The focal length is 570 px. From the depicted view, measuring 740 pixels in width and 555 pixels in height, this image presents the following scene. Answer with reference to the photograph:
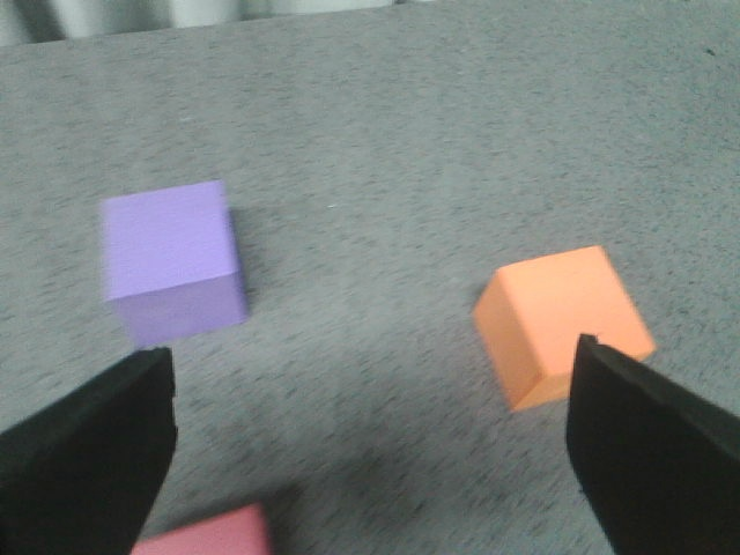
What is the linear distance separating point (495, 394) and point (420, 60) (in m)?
0.281

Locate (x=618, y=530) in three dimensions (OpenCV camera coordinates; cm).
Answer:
(3.7, 4.1, 8.5)

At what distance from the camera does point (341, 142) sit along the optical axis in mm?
415

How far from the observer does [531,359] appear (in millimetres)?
282

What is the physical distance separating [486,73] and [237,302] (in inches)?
11.35

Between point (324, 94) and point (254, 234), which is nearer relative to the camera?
point (254, 234)

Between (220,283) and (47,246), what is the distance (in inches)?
5.43

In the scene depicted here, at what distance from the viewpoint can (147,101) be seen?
1.376ft

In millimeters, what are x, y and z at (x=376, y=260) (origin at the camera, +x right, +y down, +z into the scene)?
(3, 6, 365)

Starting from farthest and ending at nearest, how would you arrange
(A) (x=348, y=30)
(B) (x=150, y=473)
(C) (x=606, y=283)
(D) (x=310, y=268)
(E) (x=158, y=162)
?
(A) (x=348, y=30), (E) (x=158, y=162), (D) (x=310, y=268), (C) (x=606, y=283), (B) (x=150, y=473)

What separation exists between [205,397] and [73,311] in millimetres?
96

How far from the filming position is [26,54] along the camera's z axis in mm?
434

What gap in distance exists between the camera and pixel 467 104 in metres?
0.446

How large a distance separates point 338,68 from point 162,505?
13.08 inches

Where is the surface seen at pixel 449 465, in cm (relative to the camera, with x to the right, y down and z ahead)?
(4.1, 11.3, 30.2)

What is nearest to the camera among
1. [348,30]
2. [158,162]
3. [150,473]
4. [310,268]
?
[150,473]

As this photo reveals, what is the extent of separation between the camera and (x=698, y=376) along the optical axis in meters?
0.341

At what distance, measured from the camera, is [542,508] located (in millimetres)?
294

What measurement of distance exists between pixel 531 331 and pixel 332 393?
114 mm

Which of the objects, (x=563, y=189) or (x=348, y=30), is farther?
(x=348, y=30)

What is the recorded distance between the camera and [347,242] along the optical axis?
370 millimetres

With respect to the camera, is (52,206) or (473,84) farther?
(473,84)

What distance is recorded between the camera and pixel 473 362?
0.334 metres
